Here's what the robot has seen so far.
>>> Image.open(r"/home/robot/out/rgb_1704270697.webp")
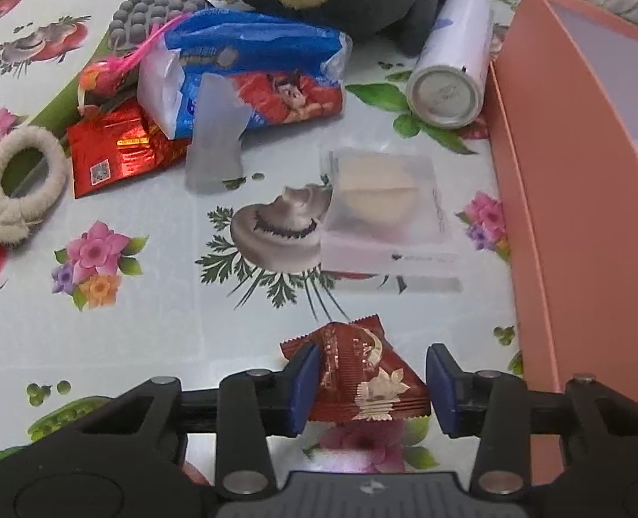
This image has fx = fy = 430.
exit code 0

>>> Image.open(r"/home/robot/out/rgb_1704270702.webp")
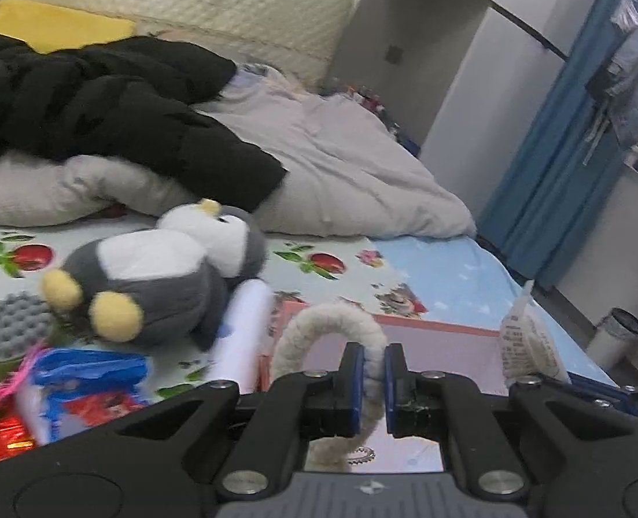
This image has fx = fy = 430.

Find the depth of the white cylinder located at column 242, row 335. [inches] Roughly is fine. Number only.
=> 19
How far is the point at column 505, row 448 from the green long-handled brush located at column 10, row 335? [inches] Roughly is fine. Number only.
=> 19
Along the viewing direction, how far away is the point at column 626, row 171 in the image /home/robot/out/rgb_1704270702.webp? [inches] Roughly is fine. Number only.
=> 75
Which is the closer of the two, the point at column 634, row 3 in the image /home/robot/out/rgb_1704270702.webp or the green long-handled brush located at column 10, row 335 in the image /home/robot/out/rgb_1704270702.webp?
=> green long-handled brush located at column 10, row 335 in the image /home/robot/out/rgb_1704270702.webp
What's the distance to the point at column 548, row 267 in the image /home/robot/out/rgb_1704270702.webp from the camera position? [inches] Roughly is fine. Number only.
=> 90
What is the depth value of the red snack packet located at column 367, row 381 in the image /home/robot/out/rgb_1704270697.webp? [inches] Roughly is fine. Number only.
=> 5
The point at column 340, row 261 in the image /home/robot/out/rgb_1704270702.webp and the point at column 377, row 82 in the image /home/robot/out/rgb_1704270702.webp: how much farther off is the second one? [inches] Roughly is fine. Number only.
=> 55
